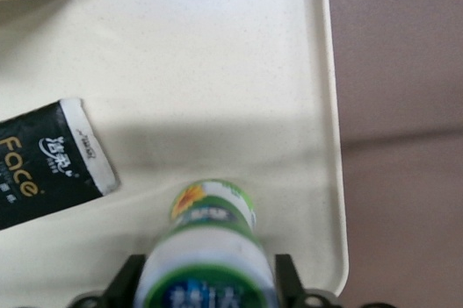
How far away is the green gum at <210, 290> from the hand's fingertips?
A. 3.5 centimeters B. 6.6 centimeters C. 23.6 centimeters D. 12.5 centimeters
A.
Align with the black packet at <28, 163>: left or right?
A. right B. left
B.
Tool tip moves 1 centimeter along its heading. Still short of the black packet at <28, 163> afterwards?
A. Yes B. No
A.
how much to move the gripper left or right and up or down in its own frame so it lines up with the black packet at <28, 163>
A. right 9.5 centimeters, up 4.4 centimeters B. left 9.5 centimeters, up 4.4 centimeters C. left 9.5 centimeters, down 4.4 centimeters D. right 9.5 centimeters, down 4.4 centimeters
B.
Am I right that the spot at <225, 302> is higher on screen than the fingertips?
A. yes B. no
B.
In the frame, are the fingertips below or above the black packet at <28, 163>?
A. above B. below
B.
